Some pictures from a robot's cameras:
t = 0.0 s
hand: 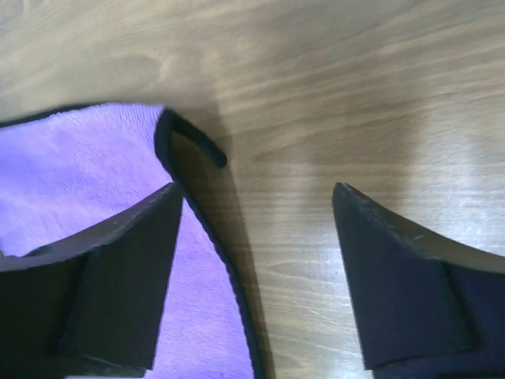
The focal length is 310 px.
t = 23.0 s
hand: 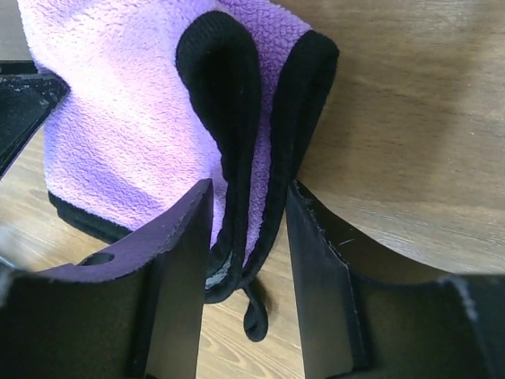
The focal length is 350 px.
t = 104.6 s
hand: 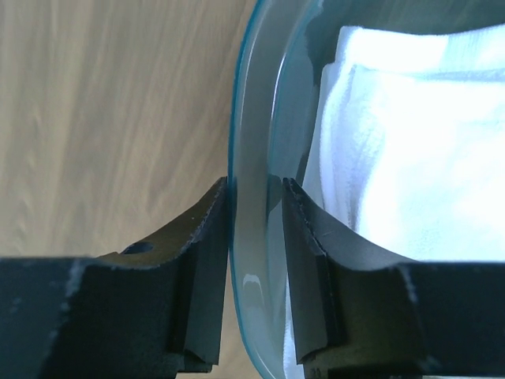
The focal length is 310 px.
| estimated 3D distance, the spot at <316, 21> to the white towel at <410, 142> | 86 millimetres |
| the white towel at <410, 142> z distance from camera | 179 millimetres |
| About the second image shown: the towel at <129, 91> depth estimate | 158 millimetres |
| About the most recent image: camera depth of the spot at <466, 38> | 158 millimetres |
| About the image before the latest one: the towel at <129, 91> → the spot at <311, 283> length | 119 millimetres |
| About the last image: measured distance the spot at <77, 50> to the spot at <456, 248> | 345 millimetres |
